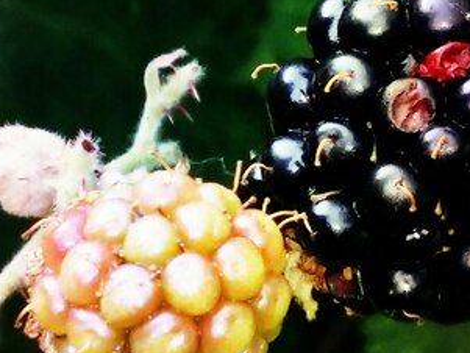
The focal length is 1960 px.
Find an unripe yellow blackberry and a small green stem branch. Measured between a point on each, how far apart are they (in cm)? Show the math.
Unripe yellow blackberry: at (160, 291), depth ≈ 11.0 cm
Small green stem branch: at (158, 113), depth ≈ 12.1 cm
Offset across the image ≈ 1.0 cm
Depth offset = 12.1 − 11.0 = 1.1 cm
Total distance = √(offset across the image² + depth offset²) = √(1.0² + 1.1²) = 1.5 cm
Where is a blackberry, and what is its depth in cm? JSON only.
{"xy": [417, 147], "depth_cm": 11.8}
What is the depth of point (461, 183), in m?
0.12
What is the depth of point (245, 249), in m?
0.11
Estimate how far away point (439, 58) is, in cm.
11.9
